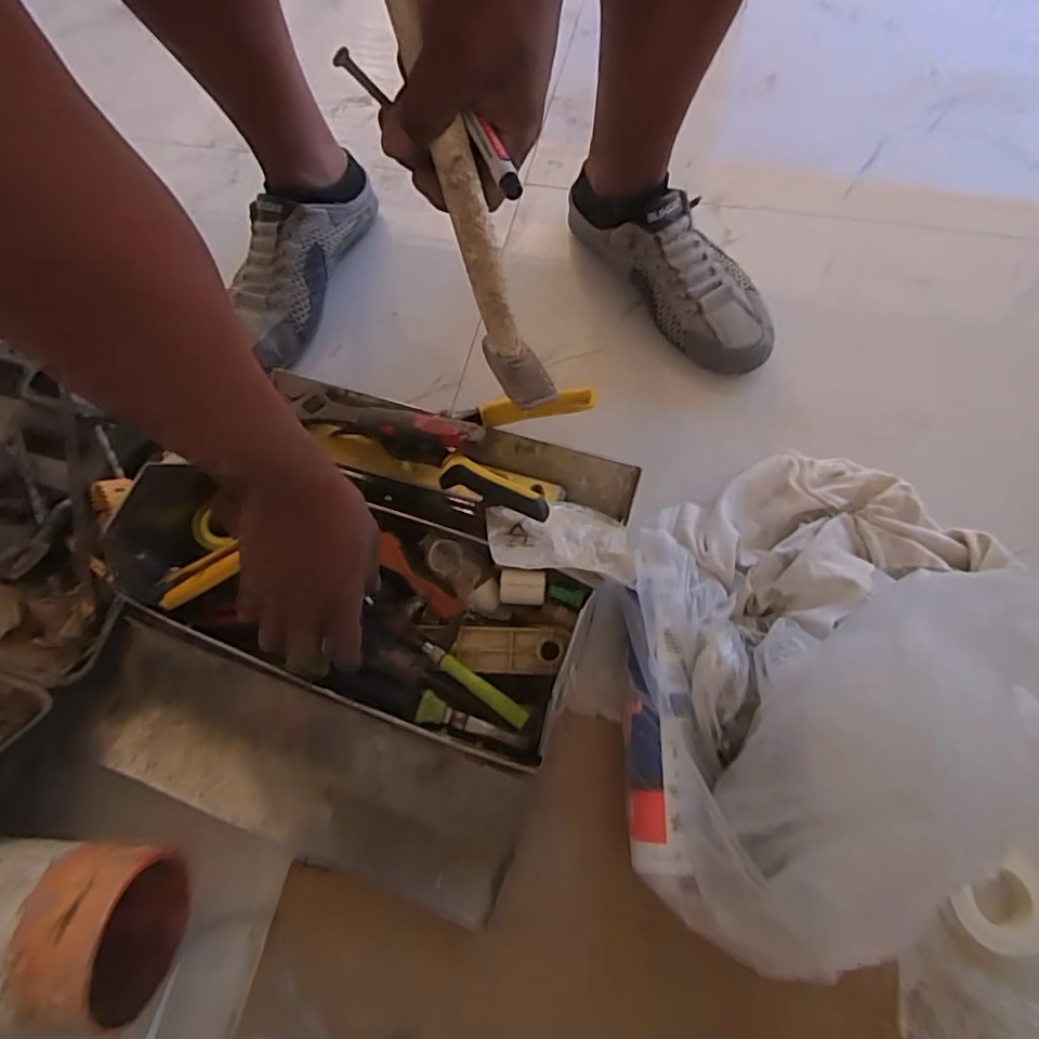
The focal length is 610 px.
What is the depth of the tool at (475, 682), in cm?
47.3
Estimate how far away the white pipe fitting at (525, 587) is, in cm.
49.4
